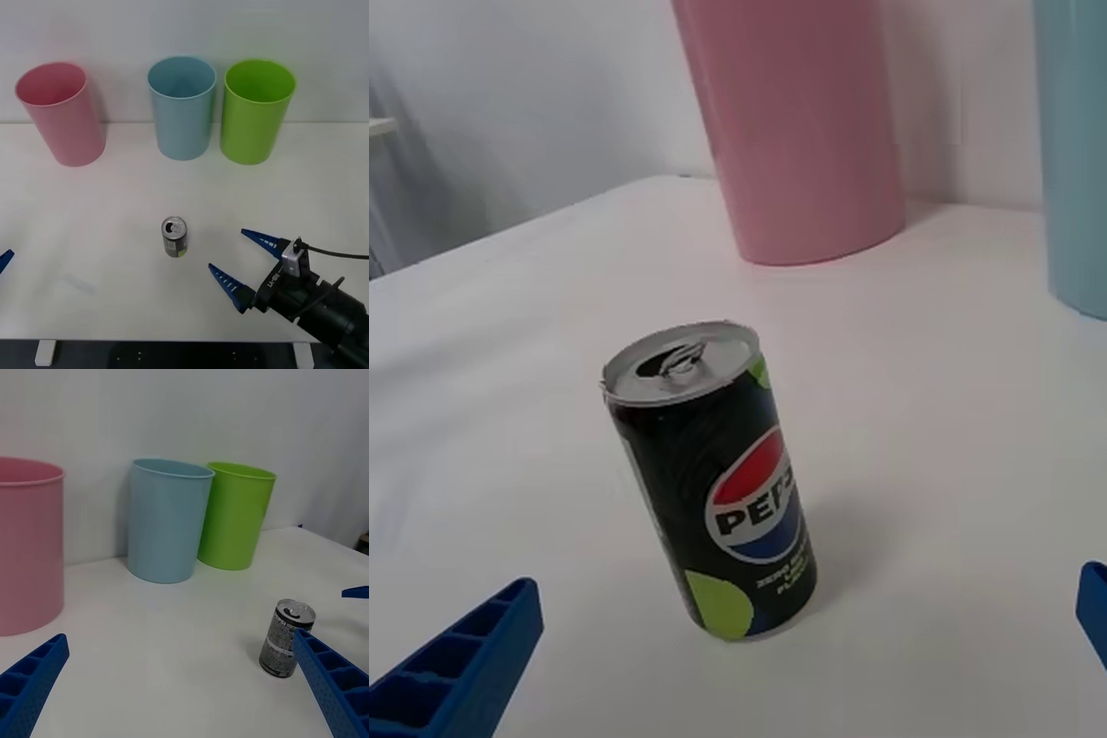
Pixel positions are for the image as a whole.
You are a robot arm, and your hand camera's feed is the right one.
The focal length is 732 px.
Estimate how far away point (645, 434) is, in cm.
21.5
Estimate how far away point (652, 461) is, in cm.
22.0
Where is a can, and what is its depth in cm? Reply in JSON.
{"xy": [714, 483], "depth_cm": 22.3}
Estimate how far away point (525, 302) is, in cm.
63.8
